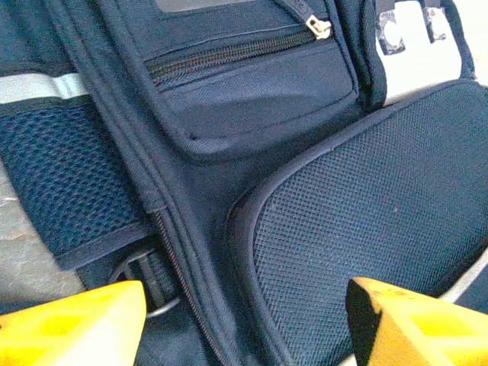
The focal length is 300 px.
Trimming one side off the image so that the zip at [166, 72] is cut out, which side goes, the right or left?
=> left
To set a sponge in the same half of the image as the zip at [166, 72], should the robot put it in the left or right half?
=> left
